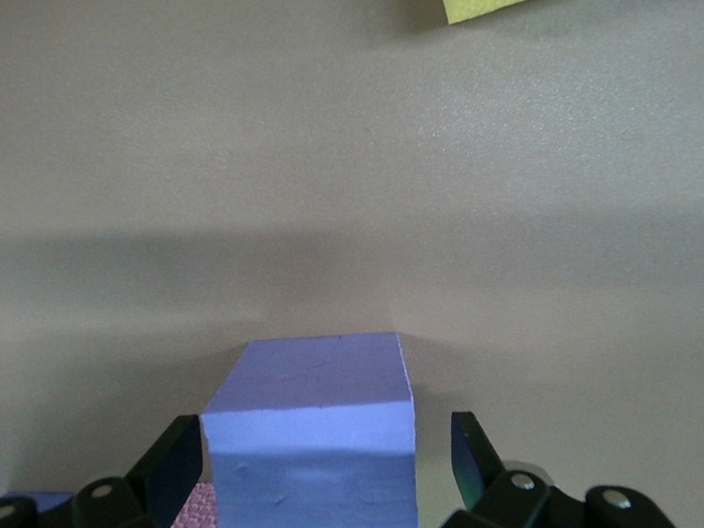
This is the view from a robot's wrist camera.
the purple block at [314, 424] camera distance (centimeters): 11.3
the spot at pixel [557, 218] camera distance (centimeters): 16.4
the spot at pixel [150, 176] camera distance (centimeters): 16.4
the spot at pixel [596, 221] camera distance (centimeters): 16.4
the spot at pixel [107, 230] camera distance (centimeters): 16.7
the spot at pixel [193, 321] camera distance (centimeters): 17.3
